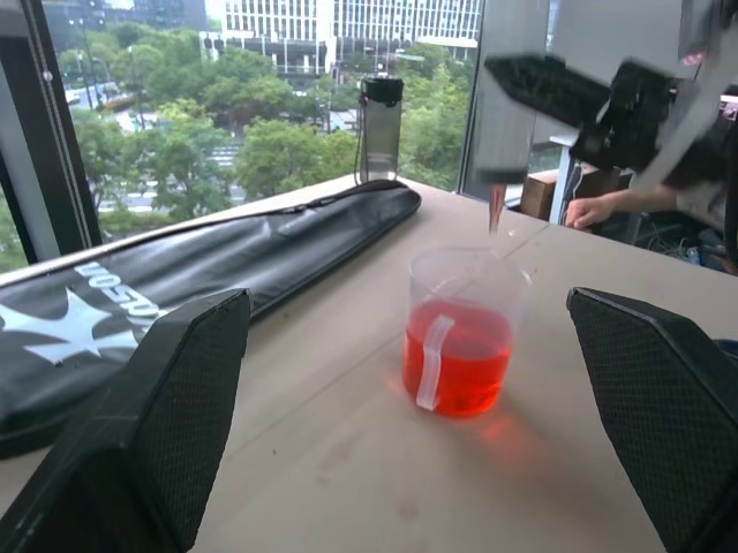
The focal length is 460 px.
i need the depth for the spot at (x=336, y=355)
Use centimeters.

35.8

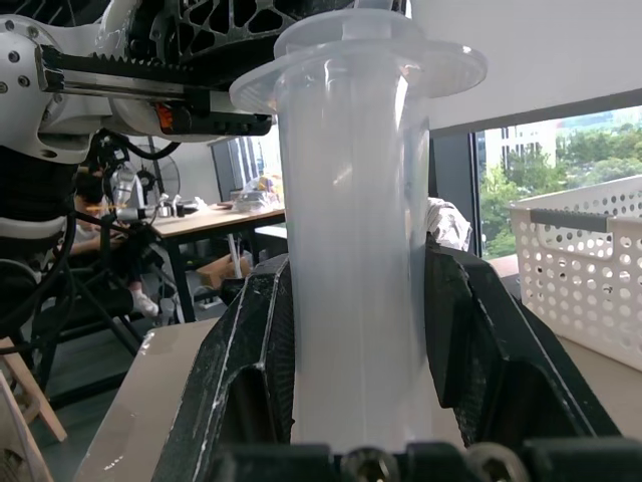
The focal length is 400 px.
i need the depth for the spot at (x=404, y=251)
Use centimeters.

8.2

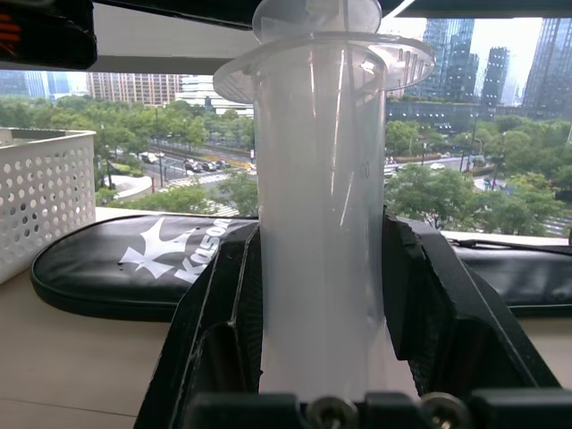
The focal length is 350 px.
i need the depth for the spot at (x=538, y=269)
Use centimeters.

32.6

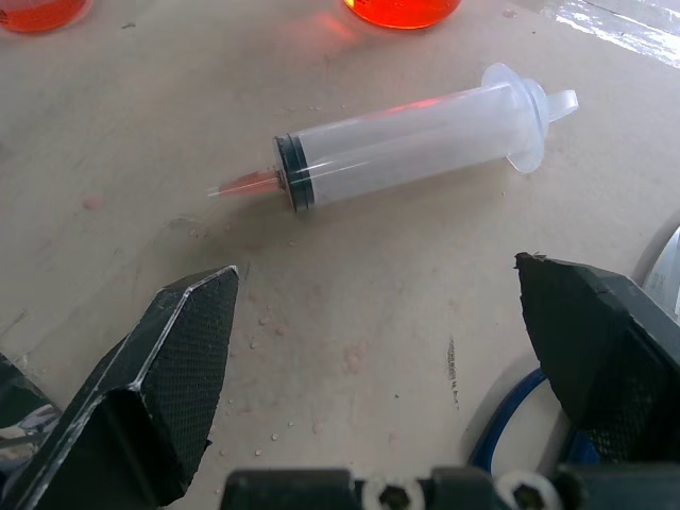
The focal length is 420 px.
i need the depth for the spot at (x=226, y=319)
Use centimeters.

9.4

